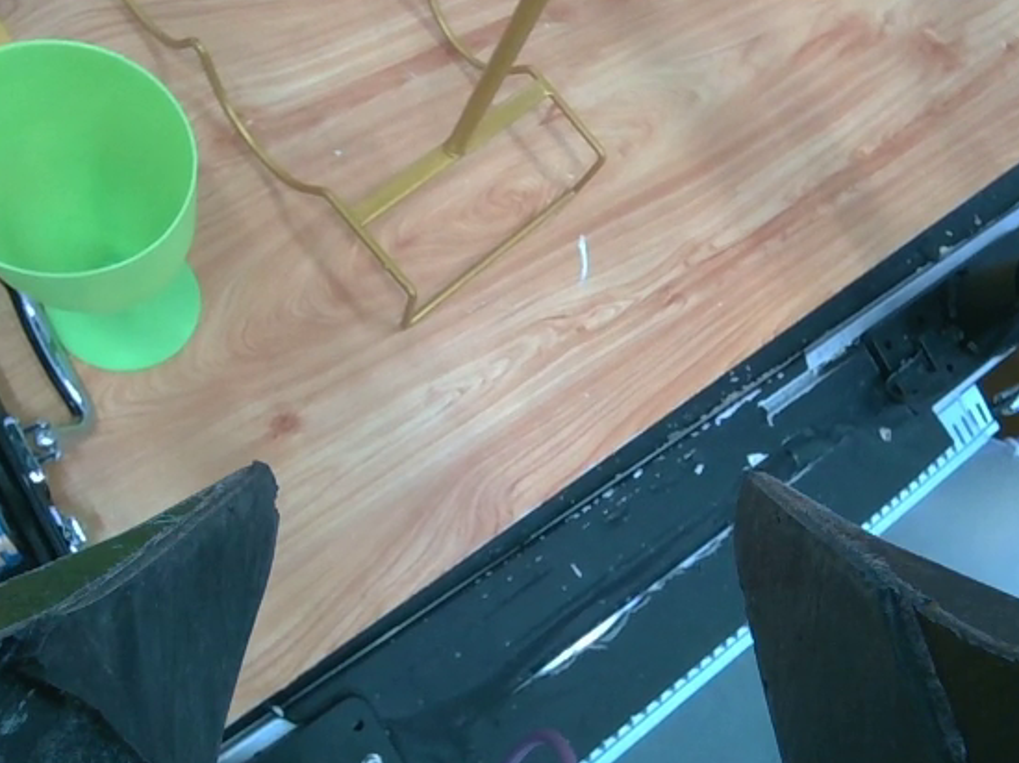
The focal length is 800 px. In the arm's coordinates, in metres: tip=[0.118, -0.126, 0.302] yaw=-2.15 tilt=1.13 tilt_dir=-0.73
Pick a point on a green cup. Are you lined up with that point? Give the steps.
Green cup: pixel (54, 141)
Where the gripper would land if lowered vertically: (331, 537)
Offset right in the image ≈ -0.126 m
Offset up in the image ≈ 0.143 m
Image right, in the arm's axes = (cos(yaw), sin(yaw)) = (cos(-2.15), sin(-2.15)) = (-0.547, -0.837)
Image up, in the arm's axes = (-sin(yaw), cos(yaw)) = (0.837, -0.547)
Move = offset right × image right + offset up × image up = -0.126 × (-0.547, -0.837) + 0.143 × (0.837, -0.547) = (0.189, 0.027) m
Goal = tip + move = (0.118, -0.126) + (0.189, 0.027) = (0.307, -0.099) m
Length of the move = √(0.189² + 0.027²) = 0.191 m
Lined up (within 0.02 m)? 0.191 ≥ 0.02, so no
